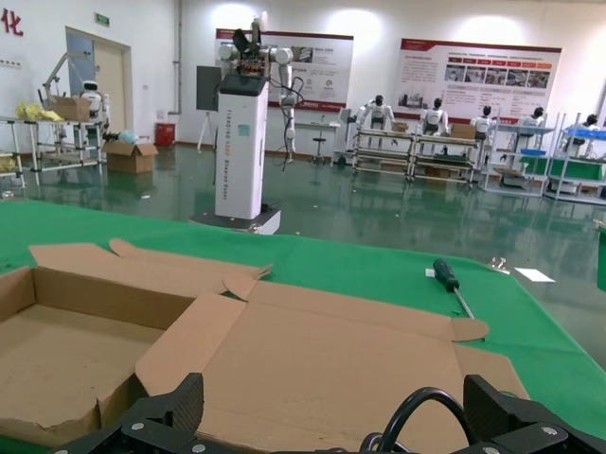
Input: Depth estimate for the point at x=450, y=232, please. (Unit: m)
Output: Maybe 3.70 m.
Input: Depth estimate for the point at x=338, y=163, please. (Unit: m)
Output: Maybe 6.52 m.
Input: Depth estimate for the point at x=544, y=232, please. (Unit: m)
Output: Maybe 3.93 m.
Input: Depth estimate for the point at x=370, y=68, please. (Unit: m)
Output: Maybe 6.20 m.
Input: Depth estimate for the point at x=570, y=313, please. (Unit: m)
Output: Maybe 2.30 m.
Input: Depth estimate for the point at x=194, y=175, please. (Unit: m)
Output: Maybe 5.13 m.
